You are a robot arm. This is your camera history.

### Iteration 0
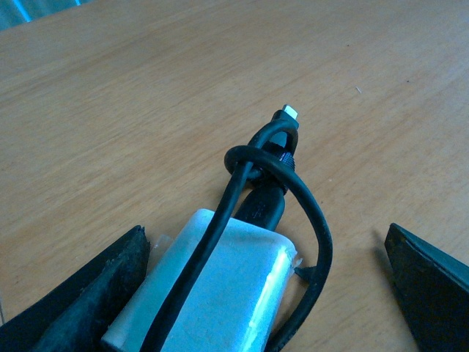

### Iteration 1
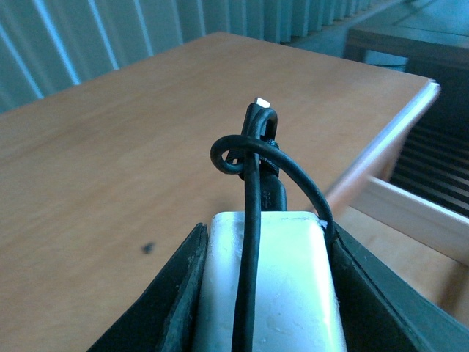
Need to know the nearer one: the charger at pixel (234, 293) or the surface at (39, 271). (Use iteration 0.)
The charger at pixel (234, 293).
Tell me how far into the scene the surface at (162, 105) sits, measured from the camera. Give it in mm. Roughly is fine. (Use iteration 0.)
About 183 millimetres from the camera.
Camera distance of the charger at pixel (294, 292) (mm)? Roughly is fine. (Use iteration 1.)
I'd say 73 millimetres.
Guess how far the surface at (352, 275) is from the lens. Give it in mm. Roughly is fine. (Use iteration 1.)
Its depth is about 73 millimetres.
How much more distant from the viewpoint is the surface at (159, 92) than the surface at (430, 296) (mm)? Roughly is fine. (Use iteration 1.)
Around 92 millimetres, I think.
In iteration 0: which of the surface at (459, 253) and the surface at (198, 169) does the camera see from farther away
The surface at (198, 169) lies farther out.
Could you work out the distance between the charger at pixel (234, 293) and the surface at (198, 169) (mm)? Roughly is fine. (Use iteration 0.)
75 millimetres or so.
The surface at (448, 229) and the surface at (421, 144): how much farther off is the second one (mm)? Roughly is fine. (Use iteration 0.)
It's 30 millimetres deeper.
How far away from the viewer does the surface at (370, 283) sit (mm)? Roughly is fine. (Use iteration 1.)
Roughly 69 millimetres from the viewpoint.
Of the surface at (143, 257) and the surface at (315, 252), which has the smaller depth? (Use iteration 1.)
The surface at (315, 252) is closest.
